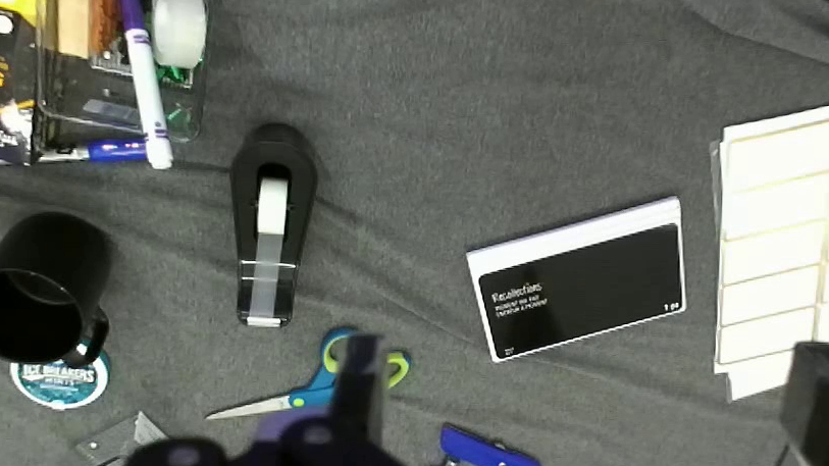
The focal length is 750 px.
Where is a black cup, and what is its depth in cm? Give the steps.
Position in the image: (31, 296)
Endpoints: (30, 363), (40, 213)
Size in the image = √((40 − 30)² + (363 − 213)²) = 150 px
True size ≈ 11.9 cm
Distance from the camera = focal length × true size / size in the image = 750 × 11.9 / 150 = 59.5 cm
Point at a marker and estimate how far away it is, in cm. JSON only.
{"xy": [131, 3], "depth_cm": 49.5}
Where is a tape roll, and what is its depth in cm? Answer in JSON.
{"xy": [175, 3], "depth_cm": 47.8}
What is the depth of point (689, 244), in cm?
69.9
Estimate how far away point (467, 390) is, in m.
0.755
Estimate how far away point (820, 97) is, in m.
0.637
